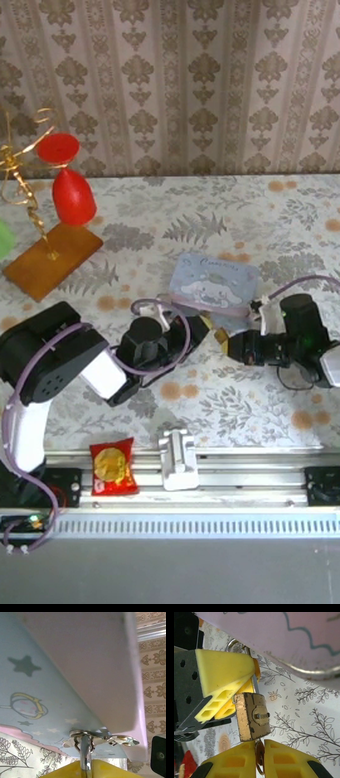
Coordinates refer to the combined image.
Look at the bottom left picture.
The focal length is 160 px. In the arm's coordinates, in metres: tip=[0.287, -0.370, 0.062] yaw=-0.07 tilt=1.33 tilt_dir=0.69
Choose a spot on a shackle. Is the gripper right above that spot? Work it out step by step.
Shackle: pixel (84, 750)
Where the gripper would land: (27, 766)
Gap right in the picture ~ -0.017 m (measured parallel to the ground, though from here the point appears right of the landing spot)
Gap up in the picture ~ 0.010 m
Picture right, in the arm's axes = (cos(yaw), sin(yaw)) = (cos(-0.07), sin(-0.07)) = (0.998, -0.070)
Picture up, in the arm's axes = (-sin(yaw), cos(yaw)) = (0.070, 0.998)
Move = gap right * picture right + gap up * picture up = -0.017 * (0.998, -0.070) + 0.010 * (0.070, 0.998) = (-0.016, 0.011) m
New position = tip + move = (0.287, -0.370) + (-0.016, 0.011) = (0.271, -0.359) m
Length of the move = sqrt((-0.016)**2 + 0.011**2) = 0.019 m
Lined up (within 0.02 m)? 0.019 < 0.02, so yes
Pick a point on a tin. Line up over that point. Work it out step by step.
Tin: pixel (76, 661)
Where the gripper would land: (27, 766)
Gap right in the picture ~ -0.057 m (measured parallel to the ground, though from here the point appears right of the landing spot)
Gap up in the picture ~ 0.033 m
Picture right, in the arm's axes = (cos(yaw), sin(yaw)) = (cos(-0.07), sin(-0.07)) = (0.998, -0.070)
Picture up, in the arm's axes = (-sin(yaw), cos(yaw)) = (0.070, 0.998)
Move = gap right * picture right + gap up * picture up = -0.057 * (0.998, -0.070) + 0.033 * (0.070, 0.998) = (-0.055, 0.037) m
New position = tip + move = (0.287, -0.370) + (-0.055, 0.037) = (0.232, -0.333) m
Length of the move = sqrt((-0.055)**2 + 0.037**2) = 0.066 m
Lined up before moving (within 0.02 m)? 0.066 >= 0.02, so no
